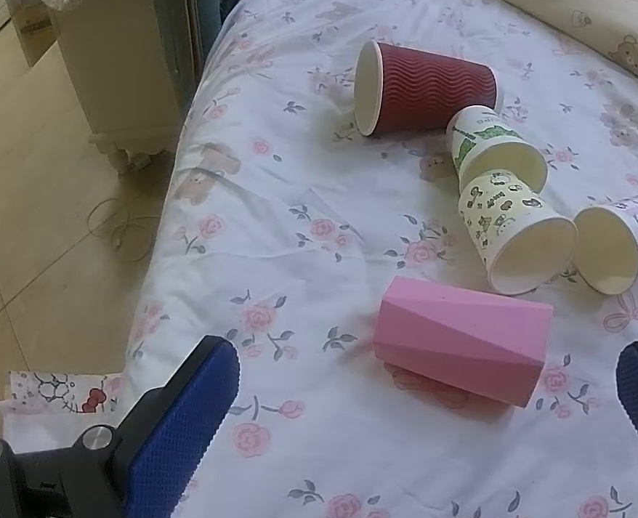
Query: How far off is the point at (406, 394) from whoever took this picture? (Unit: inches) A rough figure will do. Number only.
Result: 10
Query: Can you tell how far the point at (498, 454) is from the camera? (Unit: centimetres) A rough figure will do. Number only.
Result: 23
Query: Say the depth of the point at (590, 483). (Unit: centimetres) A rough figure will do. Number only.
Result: 21
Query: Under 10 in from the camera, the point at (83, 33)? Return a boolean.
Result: false
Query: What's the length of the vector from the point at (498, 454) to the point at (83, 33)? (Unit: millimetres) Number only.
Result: 893
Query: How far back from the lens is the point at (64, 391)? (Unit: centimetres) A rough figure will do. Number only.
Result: 57
